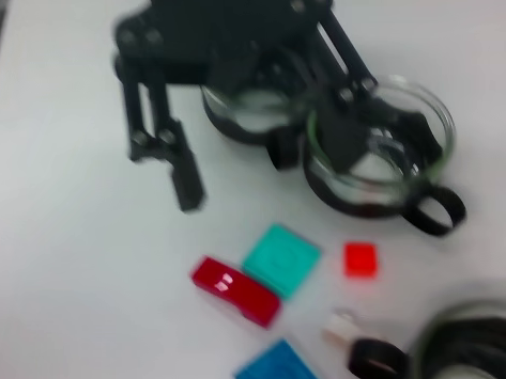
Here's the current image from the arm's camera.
Prompt: How wide is the teal block near column 281, row 258, for grasping purposes?
A) 0.16 m
B) 0.05 m
C) 0.09 m
D) 0.03 m
Response: D

Prompt: Between the black handle near column 445, row 196 and the teal block near column 281, row 258, how far is it?
A) 0.03 m
B) 0.16 m
C) 0.09 m
D) 0.05 m
Response: C

